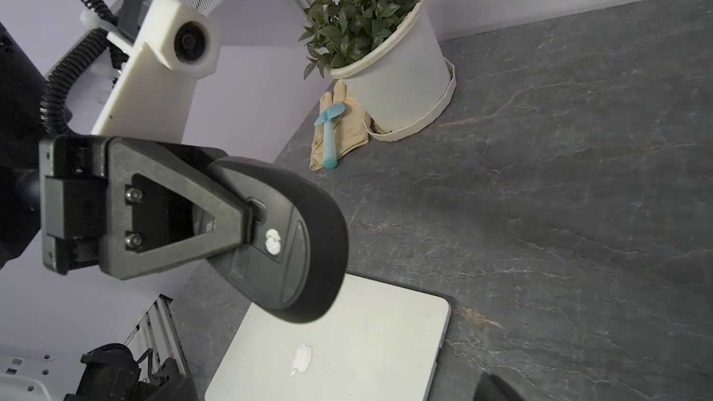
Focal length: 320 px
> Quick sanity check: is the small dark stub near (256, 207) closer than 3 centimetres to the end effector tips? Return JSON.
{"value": false}
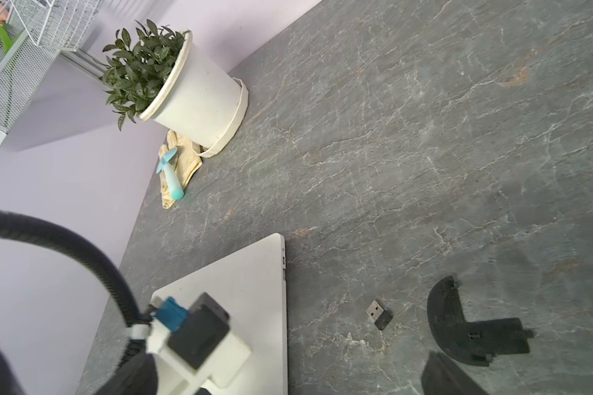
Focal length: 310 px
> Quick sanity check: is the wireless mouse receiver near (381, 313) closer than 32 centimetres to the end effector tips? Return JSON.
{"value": true}
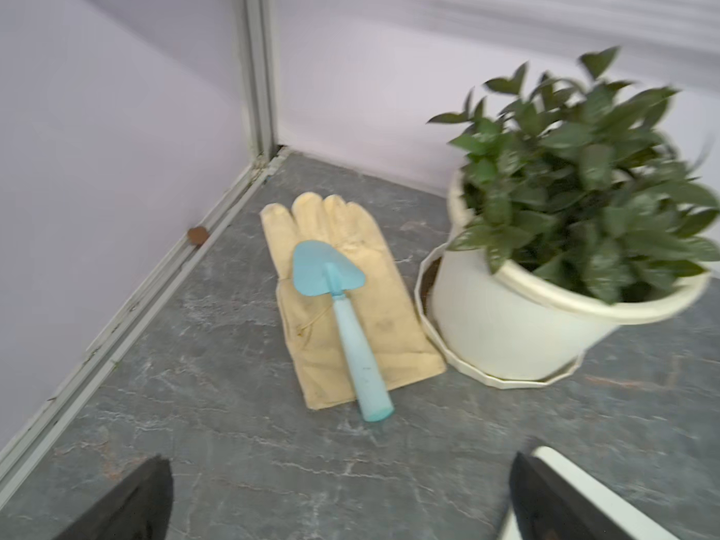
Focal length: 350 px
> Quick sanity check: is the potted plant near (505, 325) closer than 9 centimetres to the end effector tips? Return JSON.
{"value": false}
